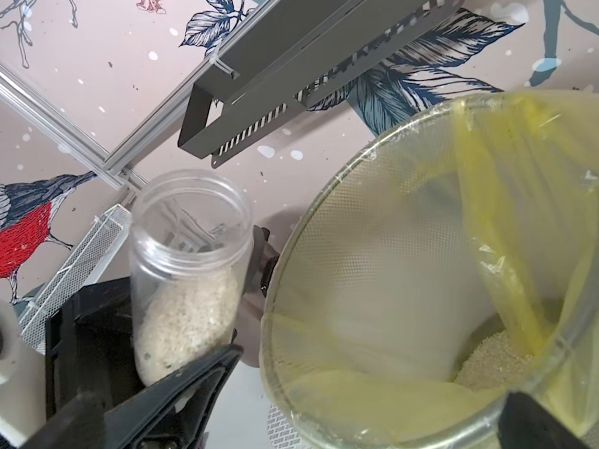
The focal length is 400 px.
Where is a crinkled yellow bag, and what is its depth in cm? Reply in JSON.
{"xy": [502, 209], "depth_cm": 36.0}
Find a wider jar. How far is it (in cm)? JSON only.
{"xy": [191, 229], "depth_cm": 18.4}
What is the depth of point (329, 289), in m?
0.390
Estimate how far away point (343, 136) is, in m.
0.687
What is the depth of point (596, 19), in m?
0.453
